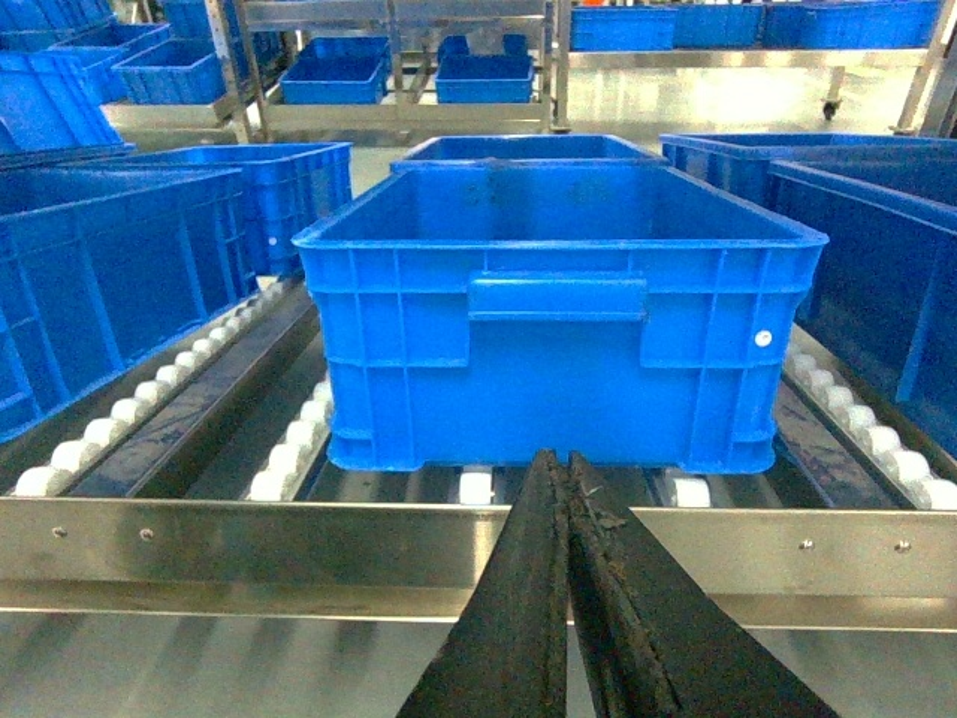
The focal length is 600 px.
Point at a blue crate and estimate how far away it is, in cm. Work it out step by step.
Pixel: (513, 310)
Endpoints: (321, 316), (792, 318)
Size in pixels = √((792 − 321)² + (318 − 316)²) = 471 px
Real size ≈ 29.0 cm
Distance from the camera = focal length × real size / size in pixels = 600 × 29.0 / 471 = 36.9 cm
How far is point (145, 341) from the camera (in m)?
0.607
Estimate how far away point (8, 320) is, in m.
0.449
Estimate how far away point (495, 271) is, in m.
0.348
